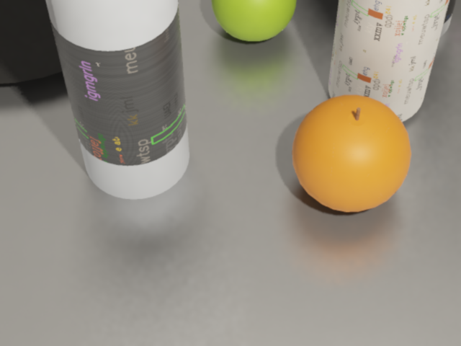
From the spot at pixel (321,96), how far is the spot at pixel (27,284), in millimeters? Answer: 259
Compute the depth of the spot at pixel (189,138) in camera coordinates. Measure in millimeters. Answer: 650
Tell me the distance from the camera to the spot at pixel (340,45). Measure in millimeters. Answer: 613
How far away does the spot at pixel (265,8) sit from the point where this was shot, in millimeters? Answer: 662
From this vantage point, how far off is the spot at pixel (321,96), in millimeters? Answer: 673
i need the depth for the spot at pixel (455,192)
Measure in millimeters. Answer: 620
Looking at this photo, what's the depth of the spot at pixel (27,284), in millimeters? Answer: 580
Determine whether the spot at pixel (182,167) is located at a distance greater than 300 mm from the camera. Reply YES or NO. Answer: YES
